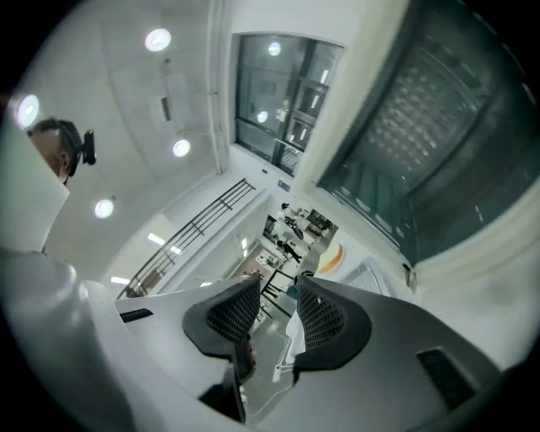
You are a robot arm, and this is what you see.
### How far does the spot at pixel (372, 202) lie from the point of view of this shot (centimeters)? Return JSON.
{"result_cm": 17.3}

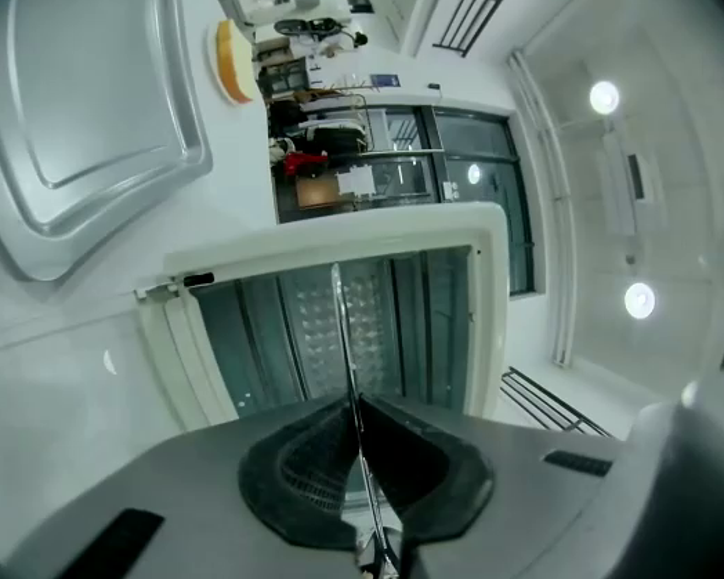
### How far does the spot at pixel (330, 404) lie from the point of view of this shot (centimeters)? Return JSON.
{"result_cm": 8.7}

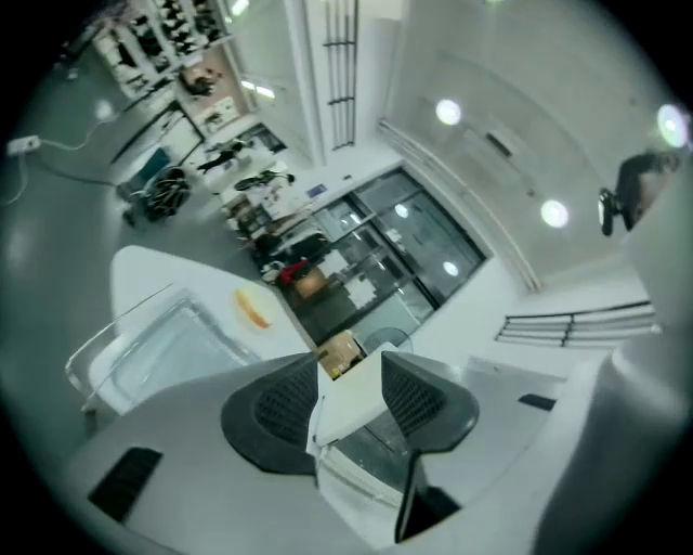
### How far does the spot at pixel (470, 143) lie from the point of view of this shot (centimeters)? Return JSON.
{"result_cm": 248.6}

